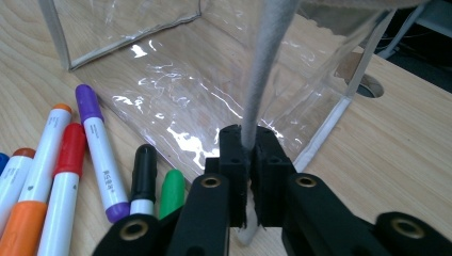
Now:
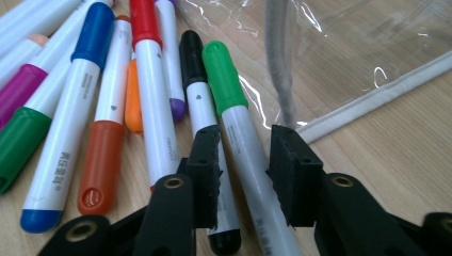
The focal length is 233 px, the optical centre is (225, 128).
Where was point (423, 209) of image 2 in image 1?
out of view
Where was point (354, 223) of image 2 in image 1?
on the gripper
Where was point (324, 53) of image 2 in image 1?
hidden
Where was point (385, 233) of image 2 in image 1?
on the gripper
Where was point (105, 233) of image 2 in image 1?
on the gripper
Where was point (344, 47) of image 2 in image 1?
hidden
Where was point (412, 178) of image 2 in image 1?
out of view
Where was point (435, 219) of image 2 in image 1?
on the gripper
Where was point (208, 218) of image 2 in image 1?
on the gripper
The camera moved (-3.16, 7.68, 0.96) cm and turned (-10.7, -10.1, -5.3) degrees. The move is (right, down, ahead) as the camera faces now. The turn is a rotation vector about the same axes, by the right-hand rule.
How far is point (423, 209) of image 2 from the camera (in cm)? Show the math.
In image 1: out of view, so can't triangulate
Estimated depth ~ 12.0 cm
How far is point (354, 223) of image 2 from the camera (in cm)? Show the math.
In image 1: it moves with the camera, so can't triangulate
Estimated depth ~ 5.2 cm
